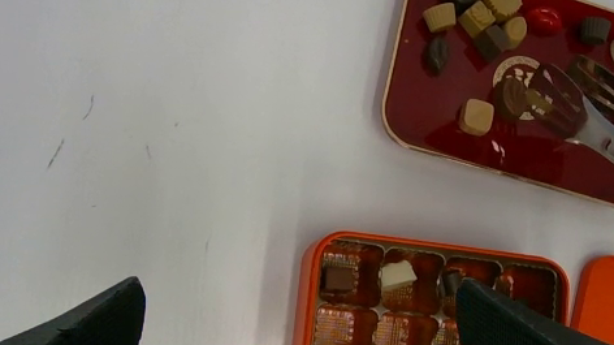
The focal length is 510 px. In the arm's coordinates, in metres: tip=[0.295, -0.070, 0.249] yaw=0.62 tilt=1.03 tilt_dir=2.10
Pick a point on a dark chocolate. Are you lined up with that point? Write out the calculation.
Dark chocolate: pixel (435, 54)
Where the gripper would land if it went straight down: (254, 303)
Error right in the image ≈ 0.139 m
Error up in the image ≈ 0.196 m
Image right, in the arm's axes = (cos(yaw), sin(yaw)) = (cos(0.62), sin(0.62)) = (0.814, 0.581)
Image up, in the arm's axes = (-sin(yaw), cos(yaw)) = (-0.581, 0.814)
Move = error right × image right + error up × image up = 0.139 × (0.814, 0.581) + 0.196 × (-0.581, 0.814) = (-0.001, 0.240) m
Target = tip + move = (0.295, -0.070) + (-0.001, 0.240) = (0.294, 0.170) m
Distance to move = √((-0.001)² + 0.240²) = 0.240 m
Lined up (within 0.02 m)? 0.240 ≥ 0.02, so no
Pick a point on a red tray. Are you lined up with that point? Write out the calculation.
Red tray: pixel (423, 104)
Where the gripper would land if it went straight down: (254, 303)
Error right in the image ≈ 0.132 m
Error up in the image ≈ 0.158 m
Image right, in the arm's axes = (cos(yaw), sin(yaw)) = (cos(0.62), sin(0.62)) = (0.814, 0.581)
Image up, in the arm's axes = (-sin(yaw), cos(yaw)) = (-0.581, 0.814)
Move = error right × image right + error up × image up = 0.132 × (0.814, 0.581) + 0.158 × (-0.581, 0.814) = (0.016, 0.205) m
Target = tip + move = (0.295, -0.070) + (0.016, 0.205) = (0.311, 0.135) m
Distance to move = √(0.016² + 0.205²) = 0.206 m
Lined up (within 0.02 m)? 0.206 ≥ 0.02, so no
